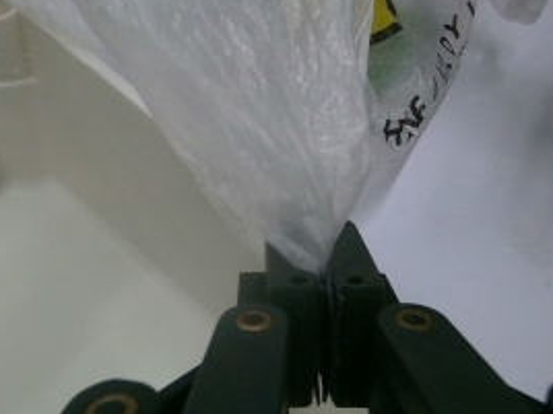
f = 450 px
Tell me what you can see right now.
My dark gripper's jaws are closed at the gathered end of a translucent plastic bag, with some black lettering and a bit of yellow and green visible beside it, against a pale background.

How far away from the viewer does the bag located at 238,97 sit?
101 millimeters.

Give the depth of the surface at 391,180 relative to the camera.
252 millimeters.

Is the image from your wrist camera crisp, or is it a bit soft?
It's a bit soft and grainy, with fine details blurred.

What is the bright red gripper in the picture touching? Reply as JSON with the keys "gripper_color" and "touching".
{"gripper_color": "black, not bright red", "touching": "translucent plastic"}

